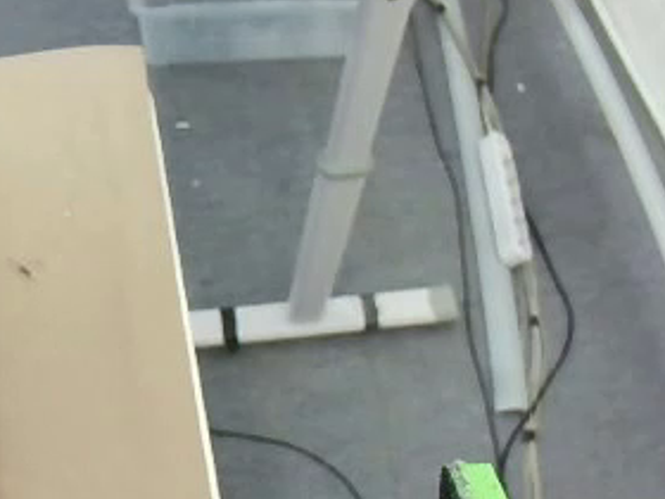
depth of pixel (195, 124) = 54 inches
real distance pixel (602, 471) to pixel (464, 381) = 9 inches
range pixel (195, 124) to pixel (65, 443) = 41 inches
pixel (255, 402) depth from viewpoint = 44 inches
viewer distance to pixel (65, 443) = 15 inches
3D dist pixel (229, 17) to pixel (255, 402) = 25 inches
